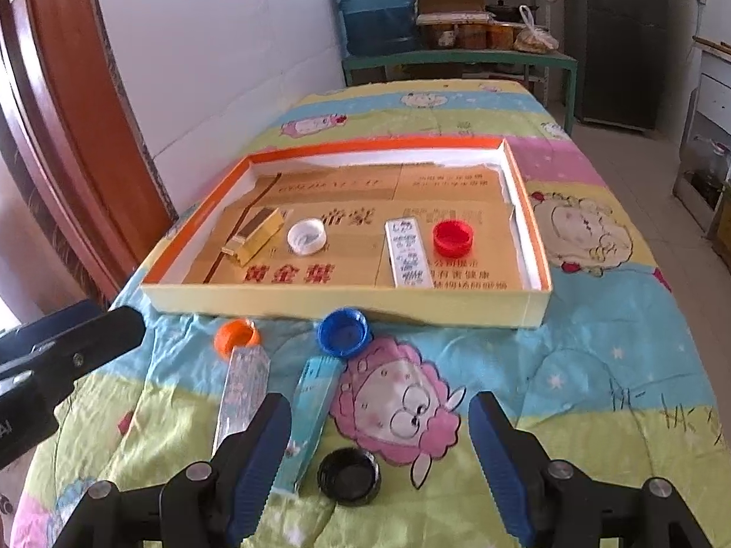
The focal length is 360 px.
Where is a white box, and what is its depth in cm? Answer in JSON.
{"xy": [405, 252], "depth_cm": 25.4}
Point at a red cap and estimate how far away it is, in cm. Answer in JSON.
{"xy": [452, 237], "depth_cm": 27.3}
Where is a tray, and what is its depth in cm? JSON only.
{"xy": [529, 224], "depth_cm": 24.3}
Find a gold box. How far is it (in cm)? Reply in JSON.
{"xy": [257, 237], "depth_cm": 29.1}
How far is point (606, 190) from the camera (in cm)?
31.6
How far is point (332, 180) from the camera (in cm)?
37.0
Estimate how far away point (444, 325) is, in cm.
22.2
